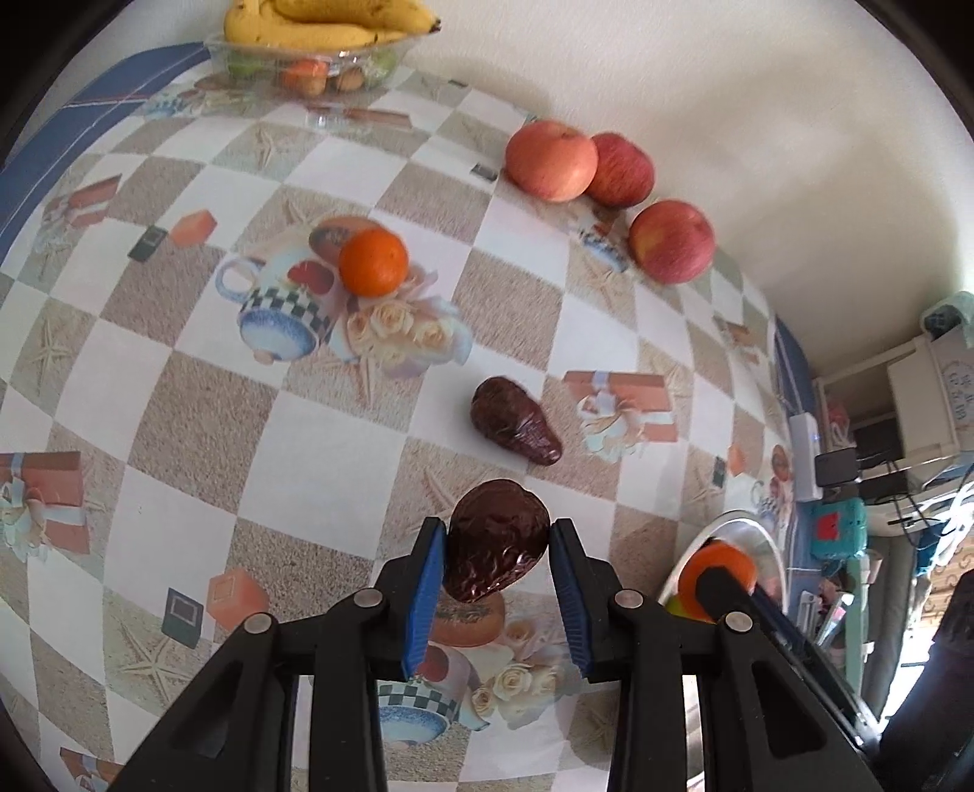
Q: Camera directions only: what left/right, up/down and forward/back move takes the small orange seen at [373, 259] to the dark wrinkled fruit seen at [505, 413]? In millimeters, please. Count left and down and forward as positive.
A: (-62, 73, 11)
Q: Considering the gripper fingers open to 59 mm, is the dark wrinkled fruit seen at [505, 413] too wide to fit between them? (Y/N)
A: N
